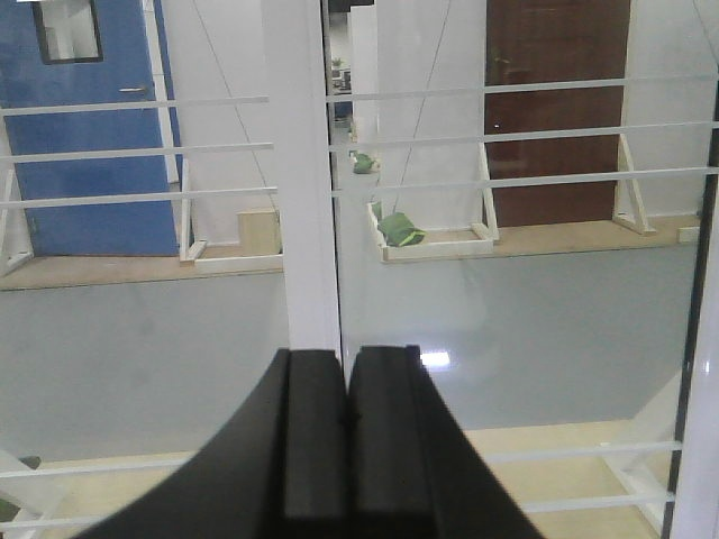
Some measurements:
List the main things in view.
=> Blue door, brown door, white posts and rails, green items, black gripper fingers, grey floor
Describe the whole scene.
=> Two black gripper fingers point into an indoor space with a grey floor and white walls. White posts and horizontal rails cross the view, with a blue door on the left and a dark brown door on the right behind them. Some green items sit near the wall between the doors.
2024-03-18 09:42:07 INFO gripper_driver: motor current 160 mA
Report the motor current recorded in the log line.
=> 160 mA
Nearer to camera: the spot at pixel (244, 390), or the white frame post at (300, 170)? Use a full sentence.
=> Of the spot at pixel (244, 390) and the white frame post at (300, 170), the camera is closer to the white frame post at (300, 170).
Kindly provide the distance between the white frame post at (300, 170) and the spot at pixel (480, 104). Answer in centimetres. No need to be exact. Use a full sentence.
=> Taking depth into account, the white frame post at (300, 170) and the spot at pixel (480, 104) are 27 cm apart.
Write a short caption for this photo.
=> A black gripper faces white posts and rails, with two doors beyond.
